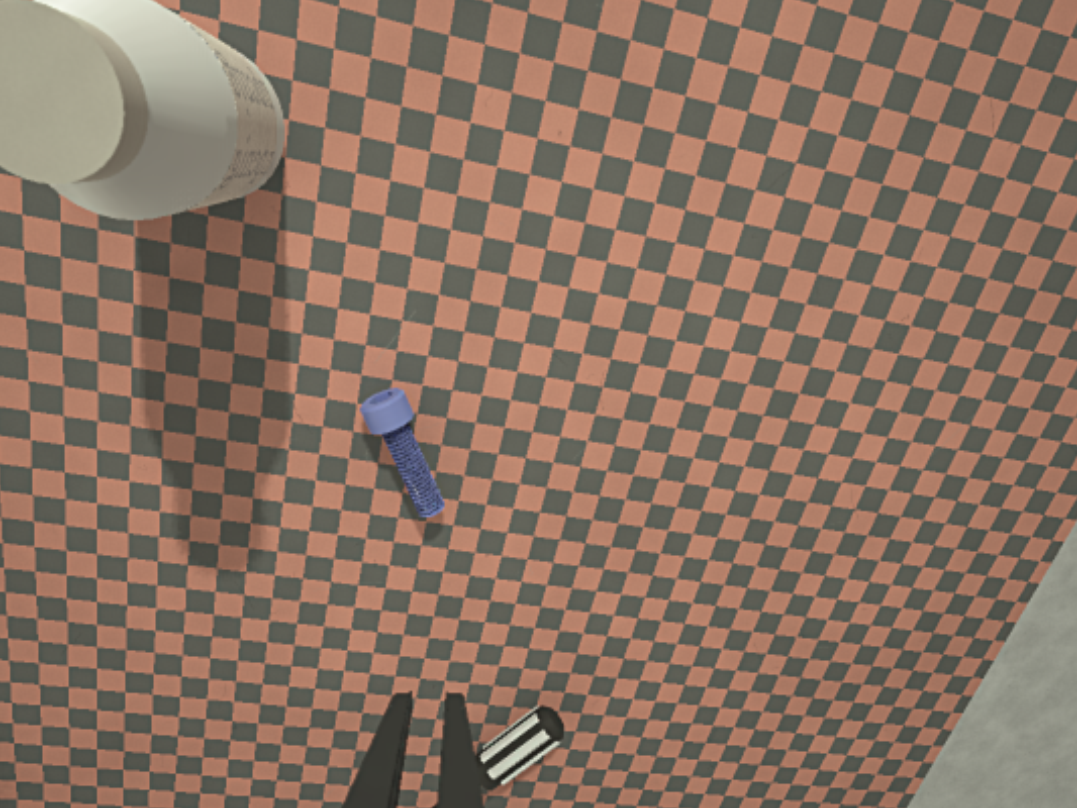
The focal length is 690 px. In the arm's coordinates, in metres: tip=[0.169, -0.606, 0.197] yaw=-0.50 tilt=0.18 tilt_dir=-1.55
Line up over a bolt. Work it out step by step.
Bolt: pixel (403, 447)
Where the gripper would land: (420, 445)
Gap right in the image ≈ -0.007 m
Gap up in the image ≈ 0.005 m
Image right, in the arm's axes = (cos(yaw), sin(yaw)) = (cos(-0.50), sin(-0.50)) = (0.878, -0.479)
Image up, in the arm's axes = (-sin(yaw), cos(yaw)) = (0.479, 0.878)
Move = gap right × image right + gap up × image up = -0.007 × (0.878, -0.479) + 0.005 × (0.479, 0.878) = (-0.004, 0.008) m
Goal = tip + move = (0.169, -0.606) + (-0.004, 0.008) = (0.165, -0.598) m
Length of the move = √((-0.004)² + 0.008²) = 0.009 m
Lined up before moving (within 0.02 m)? 0.009 < 0.02, so yes
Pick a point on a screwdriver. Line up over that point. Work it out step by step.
Screwdriver: pixel (510, 752)
Where the gripper would land: (420, 445)
Gap right in the image ≈ 0.041 m
Gap up in the image ≈ -0.155 m
Image right, in the arm's axes = (cos(yaw), sin(yaw)) = (cos(-0.50), sin(-0.50)) = (0.878, -0.479)
Image up, in the arm's axes = (-sin(yaw), cos(yaw)) = (0.479, 0.878)
Move = gap right × image right + gap up × image up = 0.041 × (0.878, -0.479) + (-0.155) × (0.479, 0.878) = (-0.038, -0.156) m
Goal = tip + move = (0.169, -0.606) + (-0.038, -0.156) = (0.131, -0.762) m
Length of the move = √((-0.038)² + (-0.156)²) = 0.161 m
Lined up before moving (within 0.02 m)? 0.161 ≥ 0.02, so no
